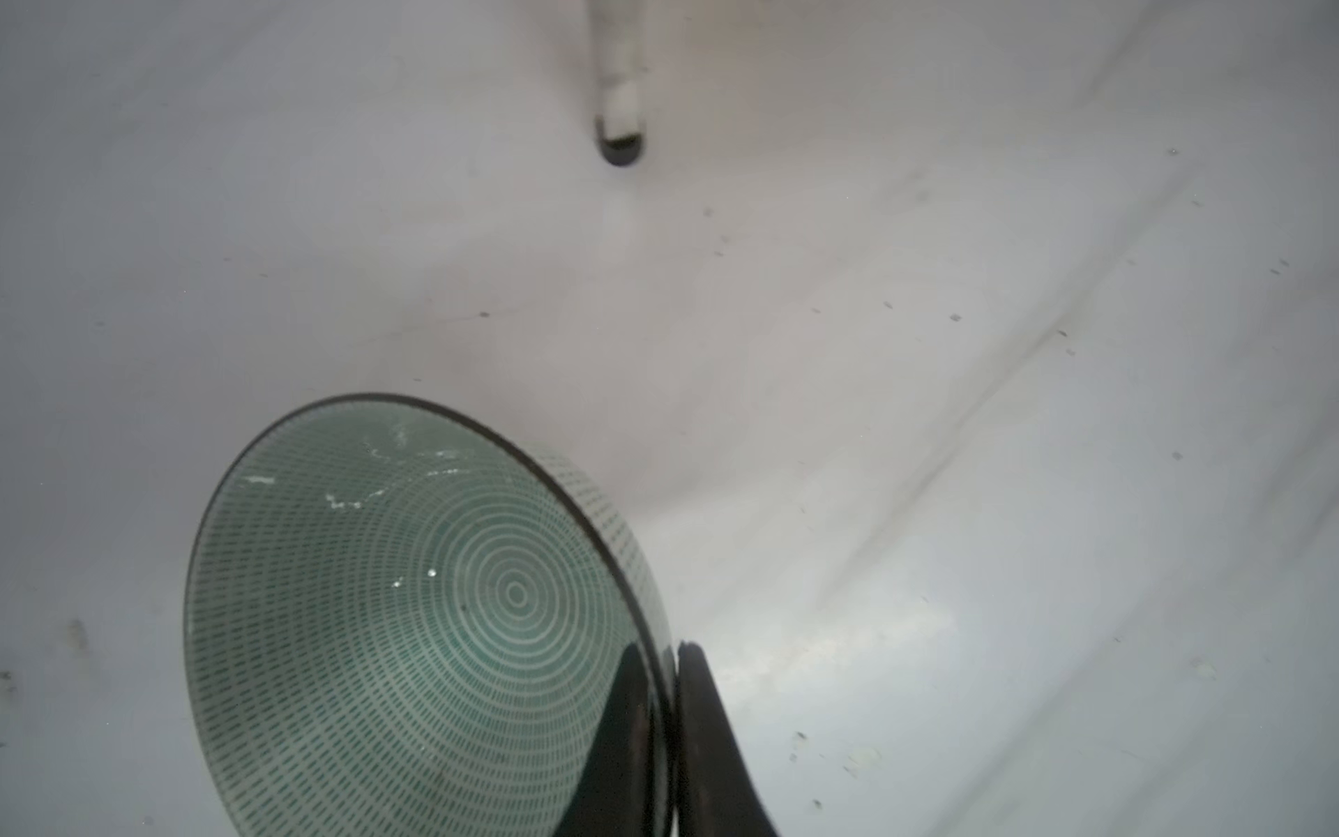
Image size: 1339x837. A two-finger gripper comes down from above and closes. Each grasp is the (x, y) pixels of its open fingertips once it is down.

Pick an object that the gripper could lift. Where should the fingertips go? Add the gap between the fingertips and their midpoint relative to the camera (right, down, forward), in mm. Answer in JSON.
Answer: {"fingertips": [[554, 130], [679, 107]], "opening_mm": 43, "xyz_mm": [-15, -91, 158]}

